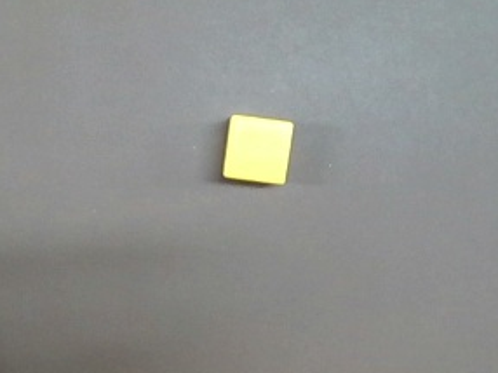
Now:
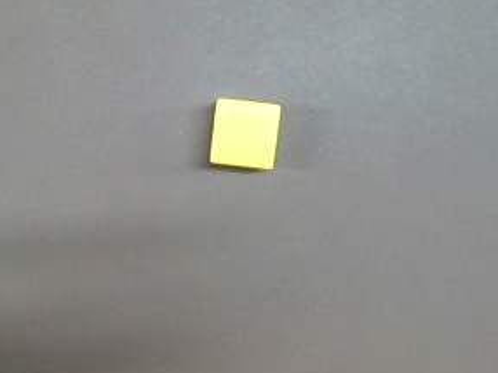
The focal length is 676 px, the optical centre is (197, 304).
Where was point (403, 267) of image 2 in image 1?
[408, 282]
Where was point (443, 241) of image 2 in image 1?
[447, 257]
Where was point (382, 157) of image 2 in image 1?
[389, 175]
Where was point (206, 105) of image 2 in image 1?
[220, 121]
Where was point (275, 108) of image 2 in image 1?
[288, 126]
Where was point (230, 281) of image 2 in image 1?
[240, 293]
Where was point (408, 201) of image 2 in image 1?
[414, 218]
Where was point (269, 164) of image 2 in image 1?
[280, 180]
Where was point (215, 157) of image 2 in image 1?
[228, 172]
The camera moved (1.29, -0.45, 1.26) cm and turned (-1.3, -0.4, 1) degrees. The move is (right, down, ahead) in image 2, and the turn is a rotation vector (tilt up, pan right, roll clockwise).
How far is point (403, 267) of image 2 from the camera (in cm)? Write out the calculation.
Same point in image 1: (408, 282)
Lens distortion: small
Without the rotation = (408, 282) rotated by (1.3, 0.4, -1) degrees = (413, 263)
Disparity in x = 413 - 403 = 10 px
Pixels from centre = 413 - 197 = 216 px
Depth = (focal length * move right - pixels from centre * move ahead) / disparity = (676 * 1.29 - 216 * 1.26) / 10 = (872.04 - 272.16) / 10 = 599.88 / 10 = 60.0 cm
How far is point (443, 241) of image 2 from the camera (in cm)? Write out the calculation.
Same point in image 1: (447, 257)
Lens distortion: small
Without the rotation = (447, 257) rotated by (1.3, 0.4, -1) degrees = (452, 237)
Disparity in x = 452 - 443 = 9 px, too small to triangulate
Estimated depth: about 58.9 cm
